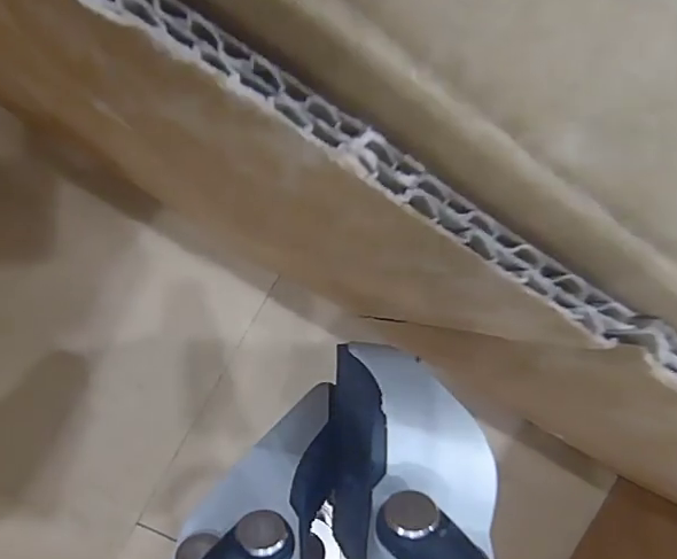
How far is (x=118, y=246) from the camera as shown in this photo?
0.229 m

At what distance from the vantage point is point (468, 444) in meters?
0.096

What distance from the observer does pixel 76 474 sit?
21.7 centimetres

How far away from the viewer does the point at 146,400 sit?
0.743ft

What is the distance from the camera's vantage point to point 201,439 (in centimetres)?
23.0

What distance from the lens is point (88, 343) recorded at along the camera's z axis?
0.224 meters

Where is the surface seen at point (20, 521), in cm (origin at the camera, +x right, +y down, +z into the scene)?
(-13.3, 9.8, 21.0)

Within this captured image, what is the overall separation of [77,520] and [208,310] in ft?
0.341

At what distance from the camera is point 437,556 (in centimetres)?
7.4

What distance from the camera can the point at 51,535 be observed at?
0.694ft

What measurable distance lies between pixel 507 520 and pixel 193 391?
0.512 feet

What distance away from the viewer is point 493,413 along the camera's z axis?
0.803 feet

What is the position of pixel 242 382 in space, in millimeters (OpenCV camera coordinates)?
(-44, 45, 235)

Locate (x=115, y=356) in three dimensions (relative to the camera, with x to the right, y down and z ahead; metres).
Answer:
(-0.094, 0.032, 0.225)
